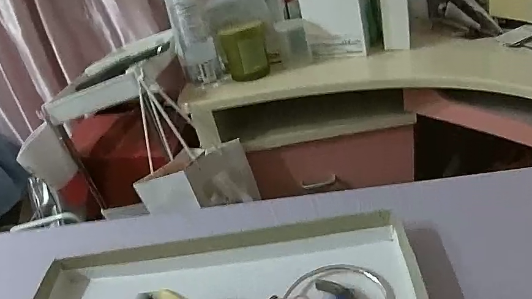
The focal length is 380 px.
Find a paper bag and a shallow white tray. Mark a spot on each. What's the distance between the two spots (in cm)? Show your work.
Paper bag: at (198, 173), depth ≈ 61.6 cm
Shallow white tray: at (415, 271), depth ≈ 21.5 cm
Difference in the image plane ≈ 20.5 cm
Depth difference = 61.6 − 21.5 = 40.1 cm
Distance = √(difference in the image plane² + depth difference²) = √(20.5² + 40.1²) = 45.0 cm
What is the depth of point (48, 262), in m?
0.368
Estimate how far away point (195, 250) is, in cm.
29.6
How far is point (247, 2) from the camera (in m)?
0.600
